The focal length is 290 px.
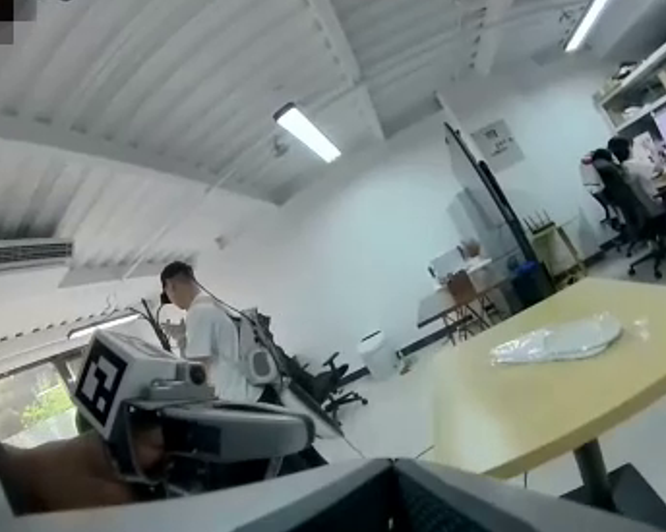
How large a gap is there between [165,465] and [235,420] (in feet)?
0.263

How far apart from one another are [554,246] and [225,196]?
425.5 centimetres

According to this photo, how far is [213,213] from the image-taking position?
4.099 m

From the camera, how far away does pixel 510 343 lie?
0.587 metres

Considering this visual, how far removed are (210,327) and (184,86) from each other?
5.844 feet

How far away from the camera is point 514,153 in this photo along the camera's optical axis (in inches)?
128.07

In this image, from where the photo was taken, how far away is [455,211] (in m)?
3.403

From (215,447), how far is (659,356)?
1.935 feet

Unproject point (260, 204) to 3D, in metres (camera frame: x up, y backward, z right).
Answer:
(0.928, -4.455, -1.086)

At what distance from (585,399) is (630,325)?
23.6cm

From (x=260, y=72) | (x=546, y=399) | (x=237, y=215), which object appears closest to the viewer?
(x=546, y=399)

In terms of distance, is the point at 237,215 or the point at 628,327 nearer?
the point at 628,327

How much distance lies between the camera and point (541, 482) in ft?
2.646

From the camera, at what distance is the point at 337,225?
4.163m

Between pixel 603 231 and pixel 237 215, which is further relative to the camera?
pixel 237 215

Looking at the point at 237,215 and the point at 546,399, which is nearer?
the point at 546,399

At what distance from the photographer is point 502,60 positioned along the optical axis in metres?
3.262

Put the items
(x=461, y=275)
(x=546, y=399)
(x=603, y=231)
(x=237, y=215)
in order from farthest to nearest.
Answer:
(x=237, y=215) > (x=603, y=231) > (x=461, y=275) > (x=546, y=399)

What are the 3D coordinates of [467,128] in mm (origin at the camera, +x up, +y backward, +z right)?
(1864, -3468, 1671)

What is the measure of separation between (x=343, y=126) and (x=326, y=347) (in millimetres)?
2965

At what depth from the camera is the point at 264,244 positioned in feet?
14.848

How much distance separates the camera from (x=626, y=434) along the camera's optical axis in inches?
27.98

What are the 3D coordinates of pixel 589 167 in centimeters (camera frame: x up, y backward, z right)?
(99.3, -197.5, 220.3)
